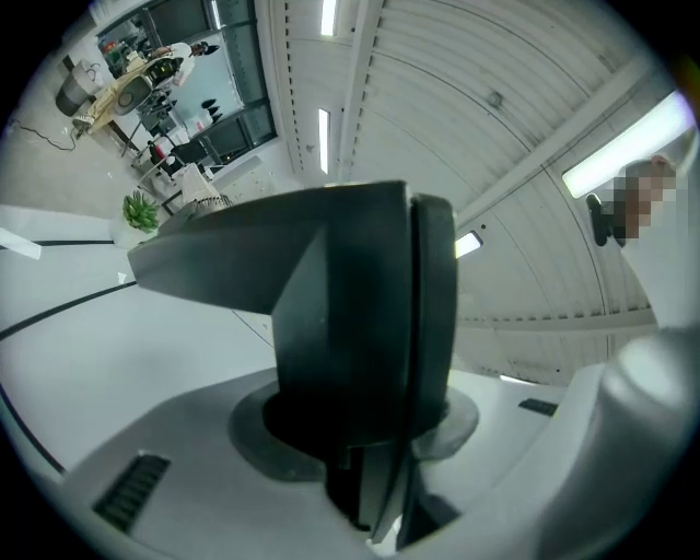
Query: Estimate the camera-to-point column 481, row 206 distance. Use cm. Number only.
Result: 139
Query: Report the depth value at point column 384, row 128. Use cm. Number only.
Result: 170
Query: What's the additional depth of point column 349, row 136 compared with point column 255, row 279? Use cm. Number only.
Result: 198
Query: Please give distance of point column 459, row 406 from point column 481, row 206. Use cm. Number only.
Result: 203
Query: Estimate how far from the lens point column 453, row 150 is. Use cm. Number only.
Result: 133
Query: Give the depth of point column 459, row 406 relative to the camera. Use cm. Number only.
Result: 8
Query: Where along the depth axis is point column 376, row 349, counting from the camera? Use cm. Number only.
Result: 8
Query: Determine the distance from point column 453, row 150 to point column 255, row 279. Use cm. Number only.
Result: 218
